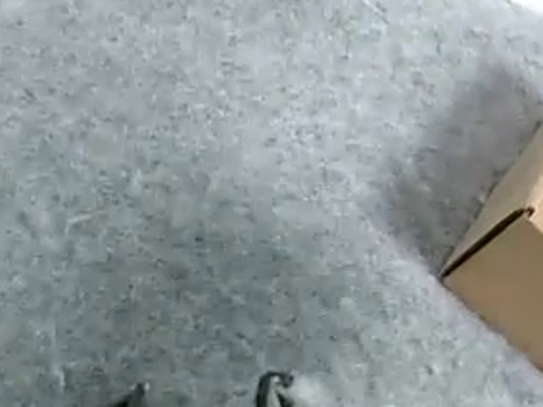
**Check which of pixel (446,306) and pixel (215,288) is farther from the camera.**
Comparing pixel (215,288) and pixel (446,306), the more distant object is pixel (446,306).

**If I'm looking through this camera, how far away is pixel (219,141)? A rough figure will do.**
Measured from the camera, pixel (219,141) is 342 millimetres away.

**For pixel (342,371) and pixel (361,141), which is farther from the camera?**
Measured from the camera, the farther of pixel (342,371) and pixel (361,141) is pixel (361,141).

